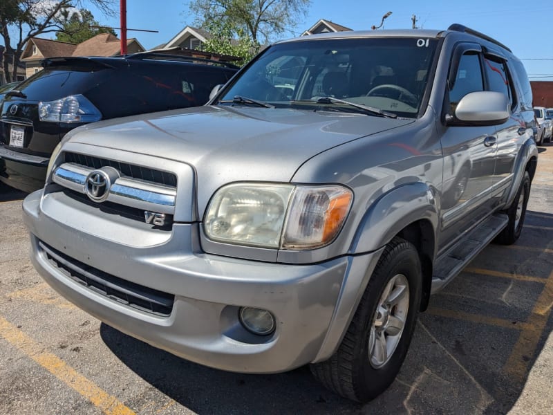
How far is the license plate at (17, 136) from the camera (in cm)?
507.8
